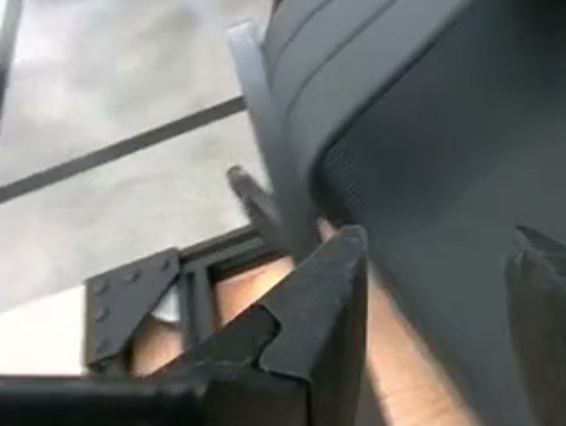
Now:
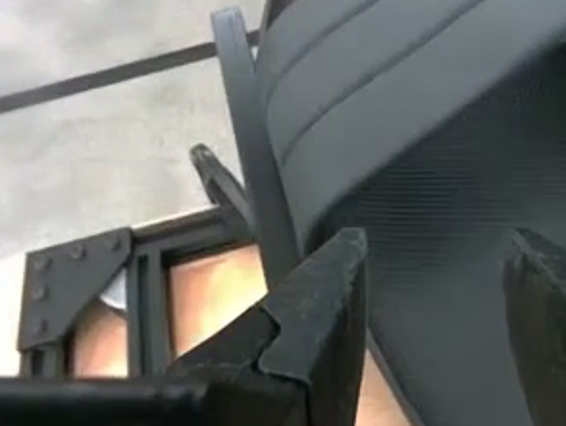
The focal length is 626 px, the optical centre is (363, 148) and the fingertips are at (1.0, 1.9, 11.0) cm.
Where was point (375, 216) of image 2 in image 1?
[372, 176]
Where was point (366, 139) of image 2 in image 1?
[354, 93]
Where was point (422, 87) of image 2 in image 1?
[389, 37]
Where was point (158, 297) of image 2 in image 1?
[206, 309]
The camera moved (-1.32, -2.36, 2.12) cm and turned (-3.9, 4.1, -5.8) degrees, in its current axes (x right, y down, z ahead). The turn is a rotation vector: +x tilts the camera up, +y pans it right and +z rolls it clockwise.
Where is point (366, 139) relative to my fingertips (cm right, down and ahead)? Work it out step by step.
Match in image 1: (354, 93)
Lens distortion: small
Corrected for the turn = (354, 93) rotated by (3.9, -4.1, 5.8) degrees = (317, 47)
Shift in y = 47 - 139 = -92 px
Pixels from centre = 47 - 148 = -101 px
Depth = (focal length * move down - pixels from centre * move ahead) / shift = (626 * (-2.36) - (-101) * 2.12) / (-92) = (-1477.36 - (-214.12)) / (-92) = -1263.24 / (-92) = 13.7 cm
Right of the camera = (x - centre x) * depth / focal length = (366 - 363) * 13.7 / 626 = 0.1 cm
Down from the camera = (y - centre y) * depth / focal length = (139 - 148) * 13.7 / 626 = -0.2 cm
From the fingertips = (right, down, depth) - fingertips = (0.1, -0.2, 13.7) - (1.0, 1.9, 11.0) = (-0.9, -2.1, 2.7) cm
Between the fingers? no
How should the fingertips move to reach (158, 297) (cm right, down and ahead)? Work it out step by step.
Match in image 1: (206, 309)
Lens distortion: small
Corrected for the turn = (206, 309) rotated by (3.9, -4.1, 5.8) degrees = (147, 248)
Shift in y = 248 - 297 = -49 px
Pixels from centre = 248 - 148 = 100 px
Depth = (focal length * move down - pixels from centre * move ahead) / shift = (626 * (-2.36) - 100 * 2.12) / (-49) = (-1477.36 - 212) / (-49) = -1689.36 / (-49) = 34.5 cm
Right of the camera = (x - centre x) * depth / focal length = (158 - 363) * 34.5 / 626 = -11.3 cm
Down from the camera = (y - centre y) * depth / focal length = (297 - 148) * 34.5 / 626 = 8.2 cm
From the fingertips = (right, down, depth) - fingertips = (-11.3, 8.2, 34.5) - (1.0, 1.9, 11.0) = (-12.3, 6.3, 23.5) cm
Between the fingers? no
